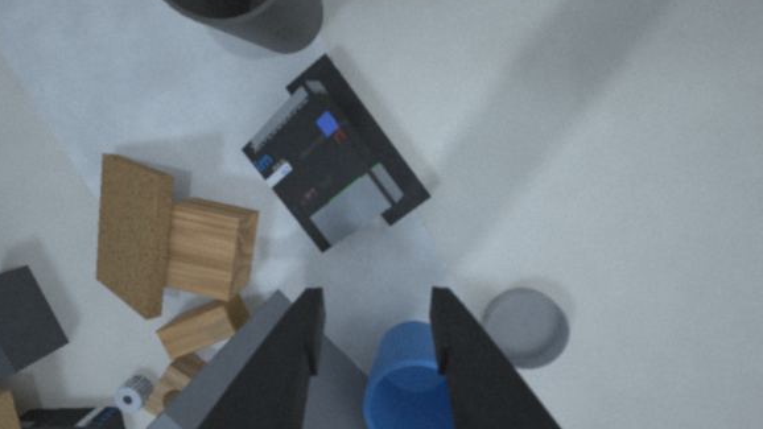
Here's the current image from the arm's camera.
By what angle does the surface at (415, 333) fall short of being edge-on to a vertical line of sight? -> About 5 deg
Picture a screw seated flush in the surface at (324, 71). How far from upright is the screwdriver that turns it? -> About 0 deg
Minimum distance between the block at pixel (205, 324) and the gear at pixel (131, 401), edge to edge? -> About 6 centimeters
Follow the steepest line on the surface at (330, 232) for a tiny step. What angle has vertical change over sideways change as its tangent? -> About 18 deg
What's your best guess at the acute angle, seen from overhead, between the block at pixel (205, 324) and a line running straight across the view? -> About 23 deg
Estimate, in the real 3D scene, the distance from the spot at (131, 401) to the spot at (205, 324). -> About 13 centimeters
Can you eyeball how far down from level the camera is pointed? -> About 80 deg
